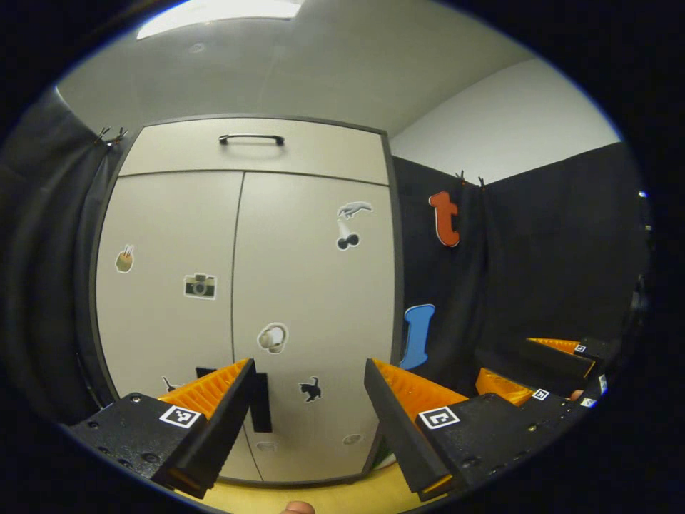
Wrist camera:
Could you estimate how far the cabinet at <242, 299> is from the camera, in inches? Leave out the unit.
11.1
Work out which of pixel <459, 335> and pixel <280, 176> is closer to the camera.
pixel <280, 176>
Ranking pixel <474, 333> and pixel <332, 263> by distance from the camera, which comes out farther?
pixel <474, 333>
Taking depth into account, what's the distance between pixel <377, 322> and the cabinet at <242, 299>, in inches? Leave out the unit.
8.0
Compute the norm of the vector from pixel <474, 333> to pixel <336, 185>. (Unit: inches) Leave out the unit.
23.8
